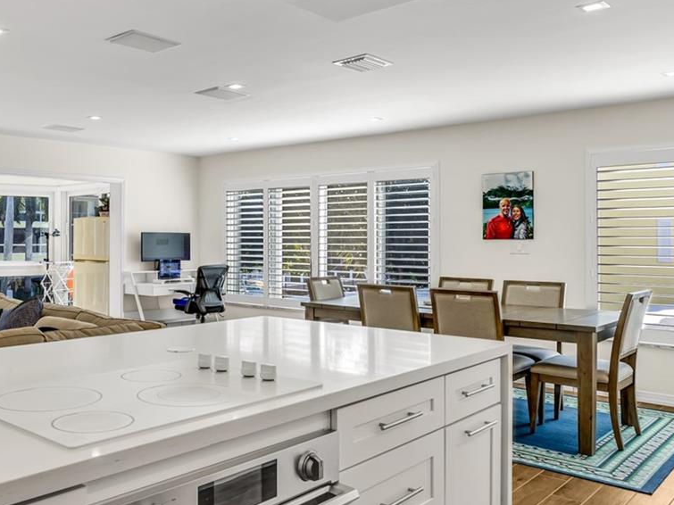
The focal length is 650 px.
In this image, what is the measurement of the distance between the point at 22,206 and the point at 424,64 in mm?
7214

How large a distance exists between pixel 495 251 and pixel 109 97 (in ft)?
12.7

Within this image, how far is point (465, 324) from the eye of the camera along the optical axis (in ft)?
14.4

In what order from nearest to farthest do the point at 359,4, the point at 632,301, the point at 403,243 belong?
the point at 359,4 → the point at 632,301 → the point at 403,243

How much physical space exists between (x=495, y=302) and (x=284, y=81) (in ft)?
6.97

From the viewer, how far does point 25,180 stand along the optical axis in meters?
9.12

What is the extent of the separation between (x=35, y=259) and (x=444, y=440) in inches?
344

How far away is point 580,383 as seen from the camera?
4283mm

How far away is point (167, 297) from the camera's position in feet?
27.4

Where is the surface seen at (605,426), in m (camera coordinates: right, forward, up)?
(1.82, 4.96, -1.21)

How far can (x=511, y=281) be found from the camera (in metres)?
5.72

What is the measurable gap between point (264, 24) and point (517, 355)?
2.80 metres

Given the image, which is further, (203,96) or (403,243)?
(403,243)

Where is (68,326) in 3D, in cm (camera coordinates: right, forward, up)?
(-148, 337, -40)

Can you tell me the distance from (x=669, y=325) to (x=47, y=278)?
788 cm

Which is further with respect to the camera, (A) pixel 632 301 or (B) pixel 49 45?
(A) pixel 632 301

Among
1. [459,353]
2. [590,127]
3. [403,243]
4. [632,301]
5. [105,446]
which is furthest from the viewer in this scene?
[403,243]

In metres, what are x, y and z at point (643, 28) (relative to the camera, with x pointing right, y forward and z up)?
(1.60, 3.81, 1.21)

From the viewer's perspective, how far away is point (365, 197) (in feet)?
24.5

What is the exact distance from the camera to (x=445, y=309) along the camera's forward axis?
14.7ft

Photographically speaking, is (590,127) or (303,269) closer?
(590,127)

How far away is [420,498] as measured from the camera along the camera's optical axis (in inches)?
79.1

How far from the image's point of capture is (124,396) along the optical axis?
1.45 m
